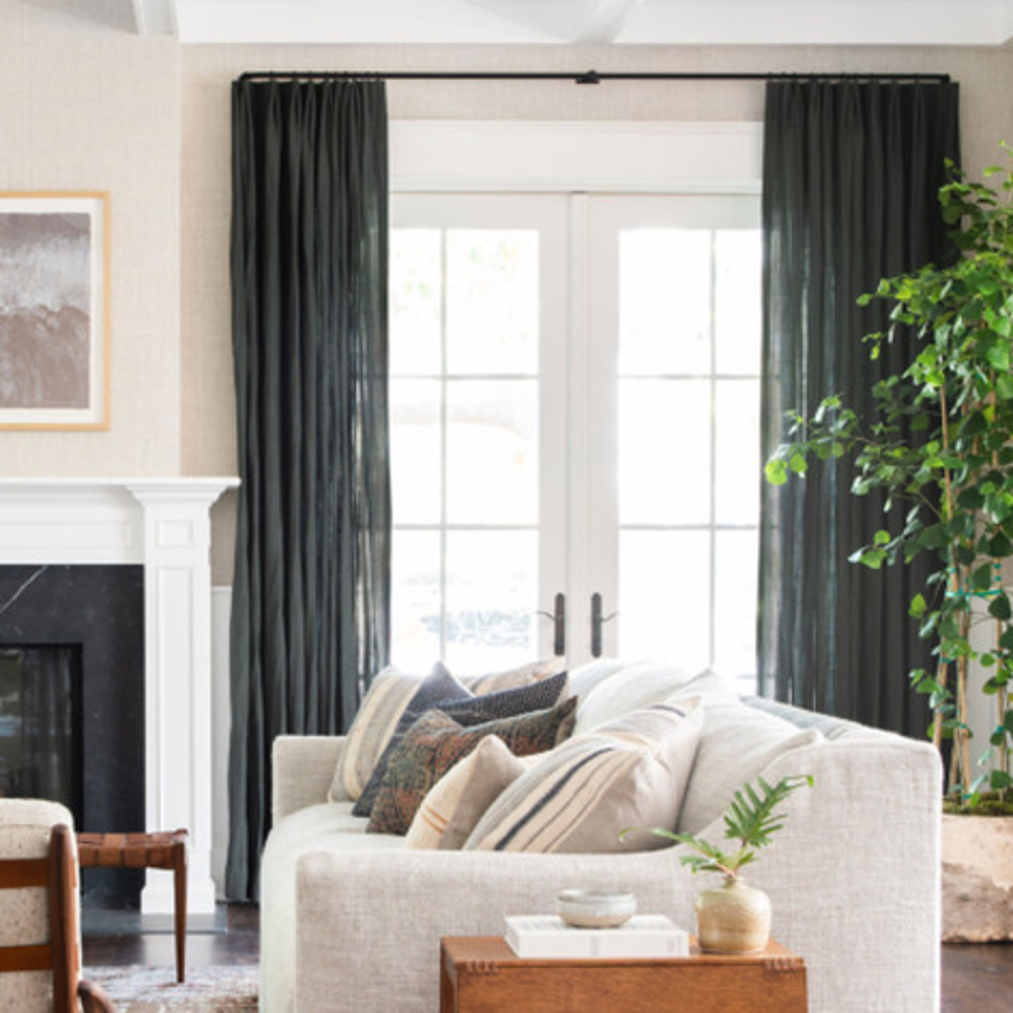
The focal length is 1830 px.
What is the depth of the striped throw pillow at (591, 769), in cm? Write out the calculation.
Opposite edges: (464, 847), (696, 751)
Physical size ≈ 41.0 cm
Size in pixels = √((696 − 464)² + (847 − 751)²) = 251 px
Distance from the camera = focal length × physical size ÷ size in pixels = 1830 × 41.0 ÷ 251 = 298.9 cm
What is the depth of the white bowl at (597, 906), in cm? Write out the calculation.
Opposite edges: (557, 907), (637, 909)
Physical size ≈ 11.7 cm
Size in pixels = √((637 − 557)² + (909 − 907)²) = 80 px
Distance from the camera = focal length × physical size ÷ size in pixels = 1830 × 11.7 ÷ 80 = 267.6 cm
